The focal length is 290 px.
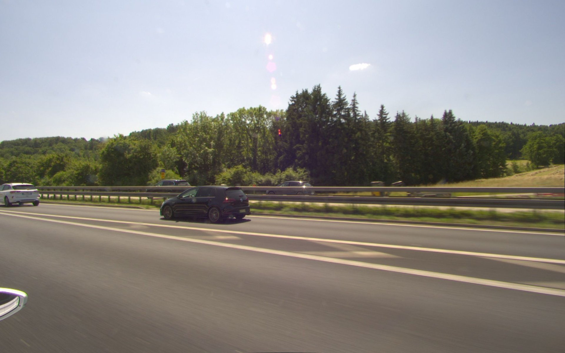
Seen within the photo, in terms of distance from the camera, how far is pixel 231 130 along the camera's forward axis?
224 ft

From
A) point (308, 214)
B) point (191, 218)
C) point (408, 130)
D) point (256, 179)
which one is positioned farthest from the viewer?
point (408, 130)

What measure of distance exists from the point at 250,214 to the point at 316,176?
4381 cm

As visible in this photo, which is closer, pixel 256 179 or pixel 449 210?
pixel 449 210

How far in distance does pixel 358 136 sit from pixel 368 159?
17.0 ft

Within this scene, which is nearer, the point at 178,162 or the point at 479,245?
the point at 479,245

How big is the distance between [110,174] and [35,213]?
42.3m

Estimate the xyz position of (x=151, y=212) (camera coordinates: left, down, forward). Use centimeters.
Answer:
(724, 161, 1593)

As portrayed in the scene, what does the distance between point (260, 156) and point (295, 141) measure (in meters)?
20.1

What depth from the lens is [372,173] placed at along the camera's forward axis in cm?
5559

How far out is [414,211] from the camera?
12589mm

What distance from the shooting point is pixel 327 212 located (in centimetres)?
1416

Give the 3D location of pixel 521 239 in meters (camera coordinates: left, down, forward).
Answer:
(-6.59, 1.52, 7.98)

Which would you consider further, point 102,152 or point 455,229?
point 102,152

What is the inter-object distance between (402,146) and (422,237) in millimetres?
53511

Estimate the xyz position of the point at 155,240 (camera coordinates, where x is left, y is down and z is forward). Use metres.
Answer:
(3.47, 1.53, 7.86)

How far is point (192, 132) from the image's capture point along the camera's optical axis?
61.6 m

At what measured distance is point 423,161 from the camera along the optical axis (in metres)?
58.8

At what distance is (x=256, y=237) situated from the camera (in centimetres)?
834

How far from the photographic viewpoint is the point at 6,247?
7.10 m

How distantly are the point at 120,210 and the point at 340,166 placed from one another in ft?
131

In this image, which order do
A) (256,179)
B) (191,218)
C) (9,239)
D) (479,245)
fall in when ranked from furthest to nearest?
(256,179) → (191,218) → (9,239) → (479,245)

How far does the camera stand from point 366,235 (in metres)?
8.49
